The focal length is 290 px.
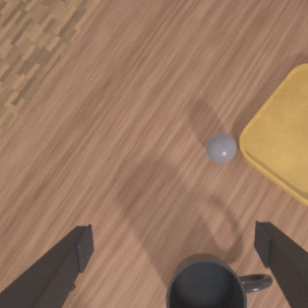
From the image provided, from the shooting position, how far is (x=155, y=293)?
0.356 metres

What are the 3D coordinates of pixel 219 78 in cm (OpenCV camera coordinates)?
(9.7, -10.8, 42.1)

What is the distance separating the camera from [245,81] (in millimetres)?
415

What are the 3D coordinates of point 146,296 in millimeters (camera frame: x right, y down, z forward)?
(-9, 182, 356)

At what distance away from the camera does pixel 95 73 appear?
448 millimetres

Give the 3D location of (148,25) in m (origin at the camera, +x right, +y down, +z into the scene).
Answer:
(-0.006, -0.193, 0.459)

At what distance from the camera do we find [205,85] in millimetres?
421

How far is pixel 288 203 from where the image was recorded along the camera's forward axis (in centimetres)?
36.3

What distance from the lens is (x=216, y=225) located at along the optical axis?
368mm

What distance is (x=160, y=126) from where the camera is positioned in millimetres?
414

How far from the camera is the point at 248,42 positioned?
0.430 m

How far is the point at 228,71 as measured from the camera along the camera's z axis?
422 mm
